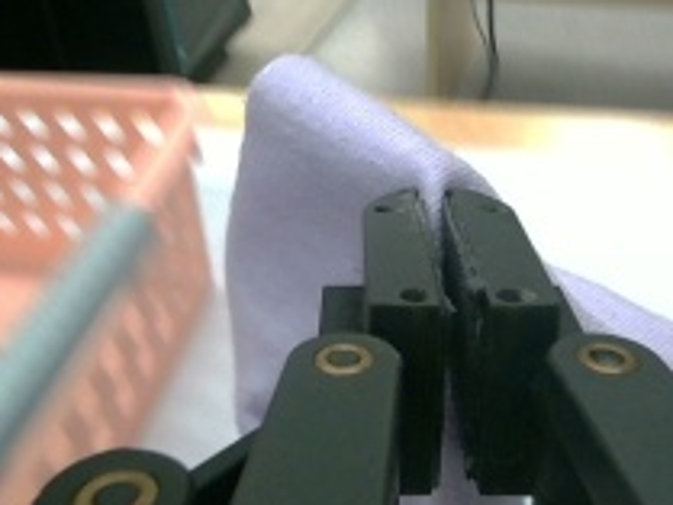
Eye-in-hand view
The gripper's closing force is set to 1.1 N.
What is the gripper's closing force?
1.1 N
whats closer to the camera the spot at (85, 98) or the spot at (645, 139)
spot at (85, 98)
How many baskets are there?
There is one basket.
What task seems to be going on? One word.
Folding
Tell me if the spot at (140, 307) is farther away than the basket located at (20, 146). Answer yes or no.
no
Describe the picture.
A black robot gripper is holding a light purple cloth above a white surface, next to a pink plastic basket with a blue-grey handle.
